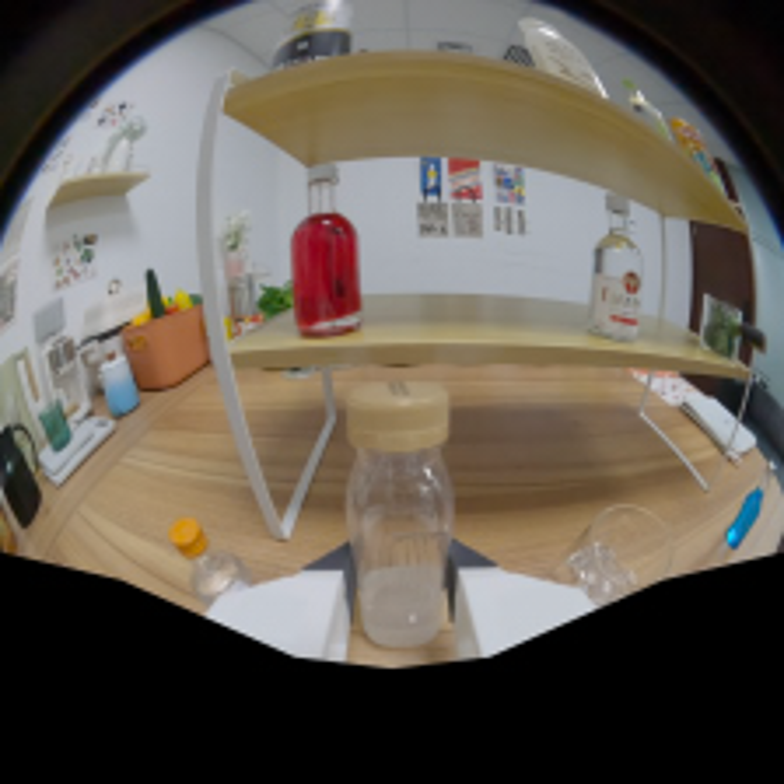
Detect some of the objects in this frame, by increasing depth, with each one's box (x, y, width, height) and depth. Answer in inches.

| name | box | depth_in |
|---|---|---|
| small bottle with orange cap | [168, 518, 84, 91] | 4.6 |
| clear glass liquor bottle | [588, 192, 56, 151] | 5.3 |
| red liquid bottle | [290, 164, 70, 172] | 5.5 |
| orange basket | [122, 304, 88, 84] | 19.8 |

